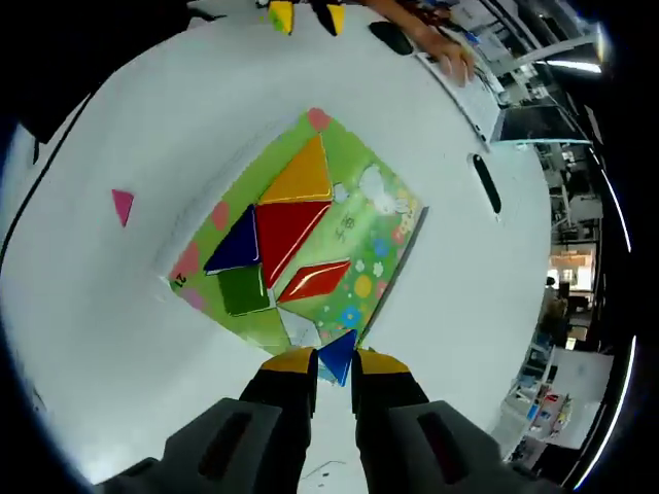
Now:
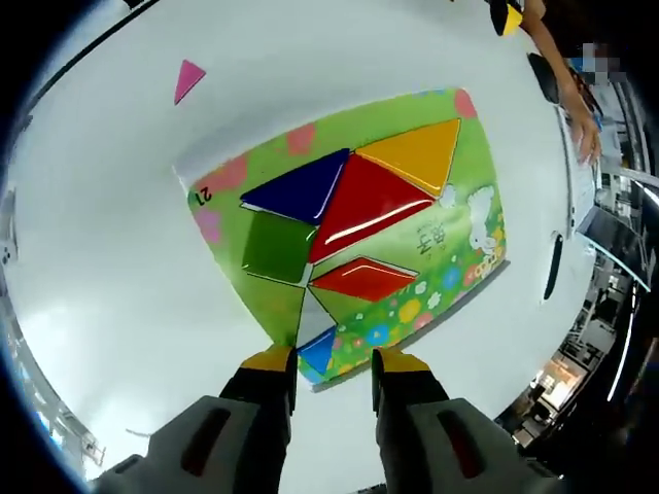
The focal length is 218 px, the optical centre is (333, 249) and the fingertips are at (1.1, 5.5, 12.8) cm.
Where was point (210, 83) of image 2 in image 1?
[142, 199]
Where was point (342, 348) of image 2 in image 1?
[331, 337]
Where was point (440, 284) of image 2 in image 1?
[374, 255]
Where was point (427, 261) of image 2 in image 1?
[352, 245]
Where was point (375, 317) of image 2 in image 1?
[339, 303]
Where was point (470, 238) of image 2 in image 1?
[377, 210]
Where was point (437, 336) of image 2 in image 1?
[401, 293]
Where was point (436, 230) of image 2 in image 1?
[344, 220]
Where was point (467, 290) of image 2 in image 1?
[404, 247]
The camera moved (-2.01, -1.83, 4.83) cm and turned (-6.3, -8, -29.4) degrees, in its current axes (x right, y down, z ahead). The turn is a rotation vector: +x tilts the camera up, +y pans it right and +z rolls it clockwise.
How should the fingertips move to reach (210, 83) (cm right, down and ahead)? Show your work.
Same point in image 1: (142, 199)
Lens distortion: too large to triangulate
Depth by eye: about 9.8 cm
Right of the camera: about -8.4 cm
Down from the camera: about -11.4 cm
Offset = (right, down, depth) - fingertips = (-8.4, -11.4, 9.8) - (1.1, 5.5, 12.8) = (-9.5, -16.9, -3.0) cm
Would closing now pinch that exact spot? no
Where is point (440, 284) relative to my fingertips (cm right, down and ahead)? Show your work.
Same point in image 1: (374, 255)
Lens distortion: too large to triangulate
Depth by eye: about 14.7 cm
Right of the camera: about 7.9 cm
Down from the camera: about 2.6 cm
Offset = (right, down, depth) - fingertips = (7.9, 2.6, 14.7) - (1.1, 5.5, 12.8) = (6.8, -2.9, 1.9) cm
Would closing now pinch that exact spot? no
